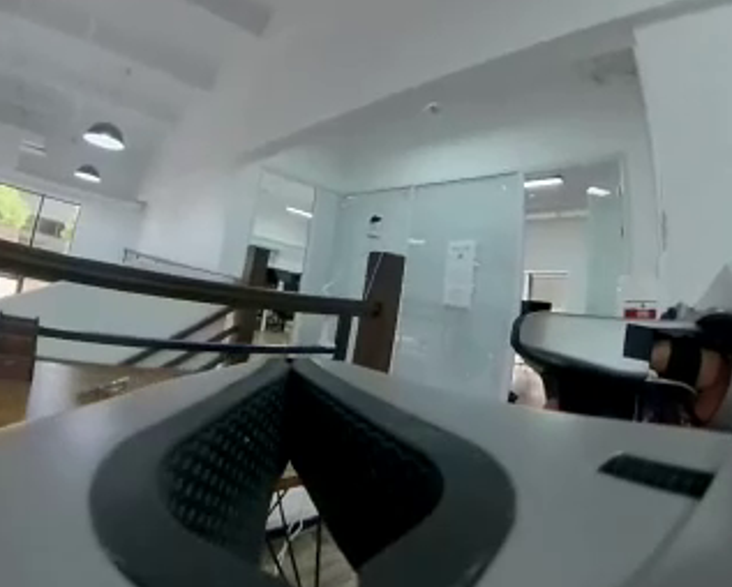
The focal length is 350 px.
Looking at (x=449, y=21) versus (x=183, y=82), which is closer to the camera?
(x=449, y=21)

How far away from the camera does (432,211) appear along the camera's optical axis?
3.957m

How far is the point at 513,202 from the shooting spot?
11.076 ft

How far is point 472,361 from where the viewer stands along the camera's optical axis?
364.1 cm

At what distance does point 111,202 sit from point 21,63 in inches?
123.49

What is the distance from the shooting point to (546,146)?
310.7 centimetres

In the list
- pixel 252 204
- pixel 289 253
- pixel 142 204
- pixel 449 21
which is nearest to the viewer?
pixel 449 21

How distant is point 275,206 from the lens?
4515 mm

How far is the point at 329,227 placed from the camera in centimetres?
489.1

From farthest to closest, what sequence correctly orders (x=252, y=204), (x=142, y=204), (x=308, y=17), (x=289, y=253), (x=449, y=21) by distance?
(x=142, y=204) → (x=289, y=253) → (x=252, y=204) → (x=308, y=17) → (x=449, y=21)

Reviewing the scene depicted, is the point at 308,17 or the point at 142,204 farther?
the point at 142,204

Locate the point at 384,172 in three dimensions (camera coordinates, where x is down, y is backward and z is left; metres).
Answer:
(-1.508, -4.296, -0.271)

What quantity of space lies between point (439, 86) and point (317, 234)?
3.306m

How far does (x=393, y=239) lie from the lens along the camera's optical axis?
429.3cm

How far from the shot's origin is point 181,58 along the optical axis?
133.80 inches

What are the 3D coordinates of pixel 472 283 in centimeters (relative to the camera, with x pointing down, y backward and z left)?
(-8.2, -365.0, -107.2)

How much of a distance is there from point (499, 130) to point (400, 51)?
200.1cm

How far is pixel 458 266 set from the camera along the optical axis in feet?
12.297

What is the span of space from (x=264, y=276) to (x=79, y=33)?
3771 mm

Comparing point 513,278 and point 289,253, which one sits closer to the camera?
point 513,278

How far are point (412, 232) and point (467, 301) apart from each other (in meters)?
1.029

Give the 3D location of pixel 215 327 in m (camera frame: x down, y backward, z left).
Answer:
(0.329, -2.856, 1.245)

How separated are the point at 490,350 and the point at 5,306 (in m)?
4.004
